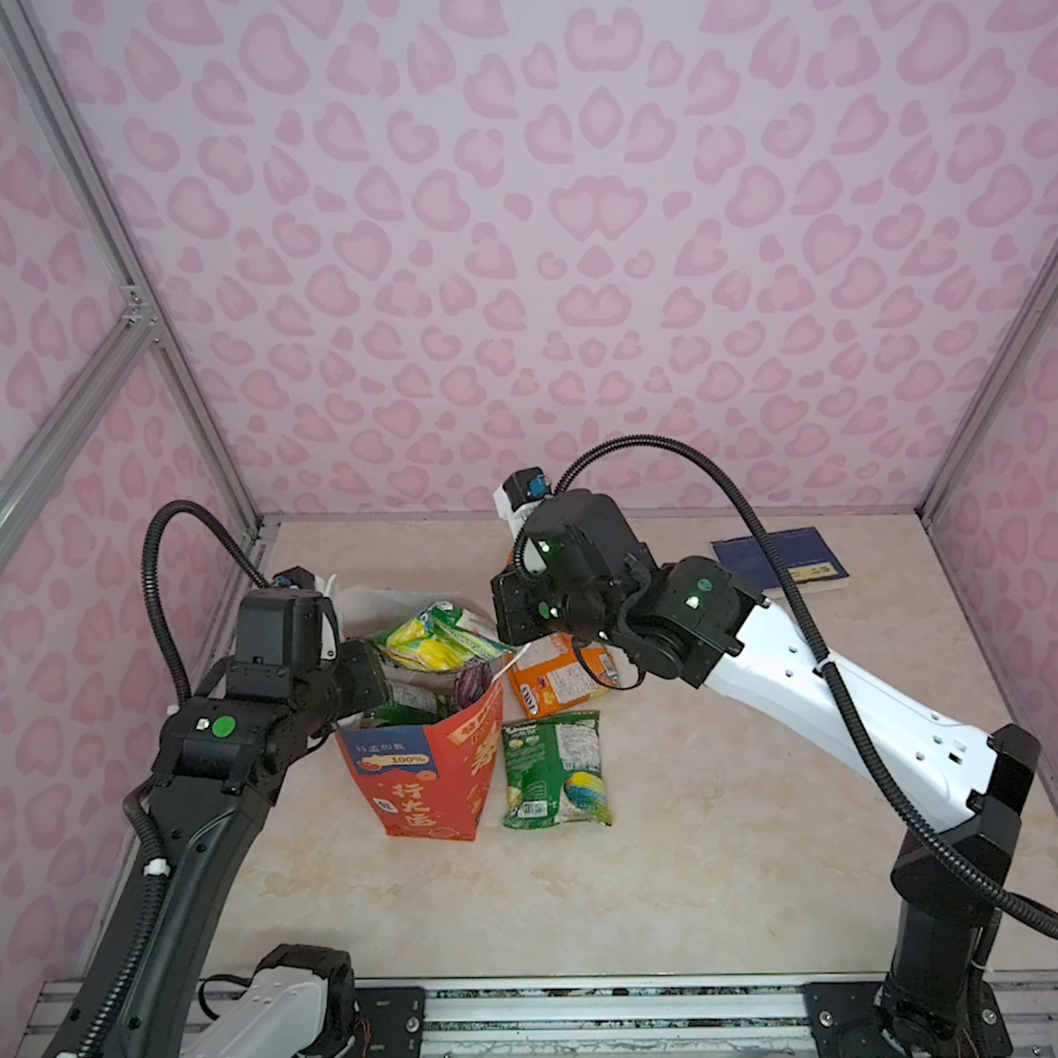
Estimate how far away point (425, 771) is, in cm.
73.5
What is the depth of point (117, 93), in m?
0.777
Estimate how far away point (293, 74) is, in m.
0.775
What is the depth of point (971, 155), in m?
0.844
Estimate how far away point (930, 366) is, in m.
1.055
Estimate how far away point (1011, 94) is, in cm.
79.5
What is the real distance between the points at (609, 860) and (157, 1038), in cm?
52.4
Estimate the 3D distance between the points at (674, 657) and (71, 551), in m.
0.740
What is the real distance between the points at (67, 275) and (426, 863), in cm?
80.6
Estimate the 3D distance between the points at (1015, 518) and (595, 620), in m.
0.845
